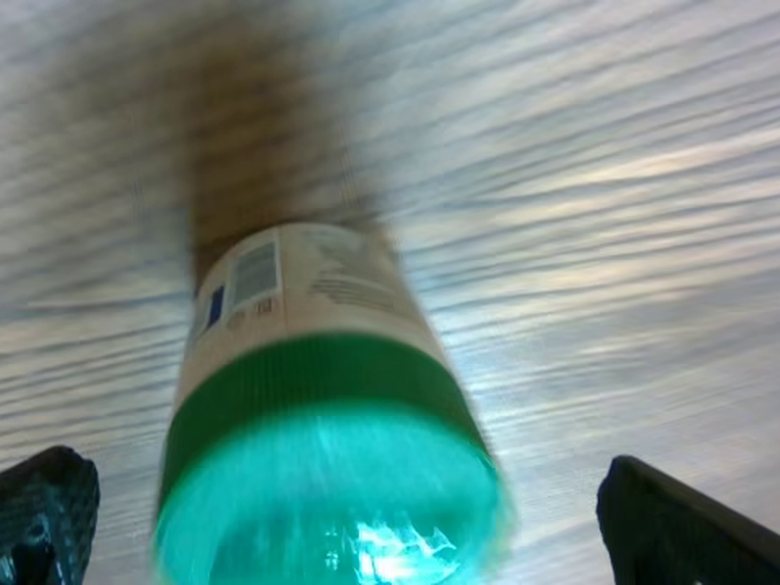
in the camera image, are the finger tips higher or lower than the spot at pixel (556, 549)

The finger tips are higher in the camera image.

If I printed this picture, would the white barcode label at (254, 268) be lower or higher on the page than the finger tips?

In the picture, the white barcode label at (254, 268) appears higher than the finger tips.

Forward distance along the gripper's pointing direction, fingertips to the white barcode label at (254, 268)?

That'd be 2.1 inches.

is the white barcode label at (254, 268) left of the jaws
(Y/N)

Y

